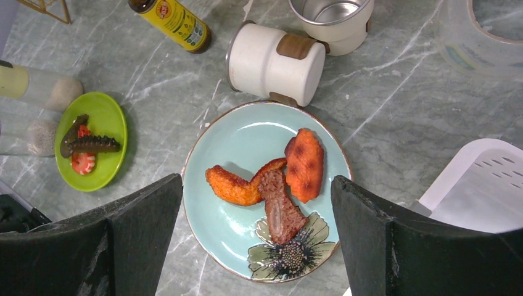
Query: After turning this image 90 degrees to the left, is the green plate near column 95, row 104 in the bottom or top half?
Result: bottom
Query: I want to add a text label beside the metal cup near column 345, row 32 on its side away from the gripper. Should it go to the right or left of the metal cup near column 345, row 32?
Result: right
